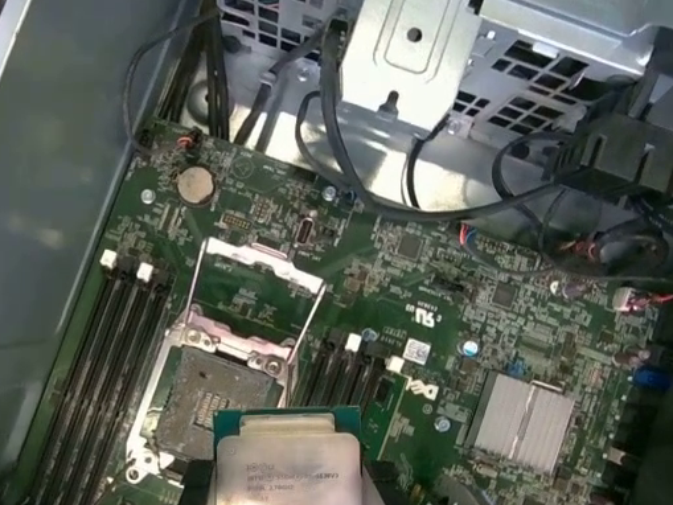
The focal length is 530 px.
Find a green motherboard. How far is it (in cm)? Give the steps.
Pixel: (438, 335)
Edges: (74, 311), (594, 484)
Apparent size = sqrt((594 - 74)**2 + (484 - 311)**2) = 548 px
Real size ~ 29.9 cm
Distance from the camera = focal length * real size / apparent size = 530 * 29.9 / 548 = 28.9 cm
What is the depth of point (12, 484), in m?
0.283
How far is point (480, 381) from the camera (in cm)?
28.6
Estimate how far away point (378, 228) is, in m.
0.291
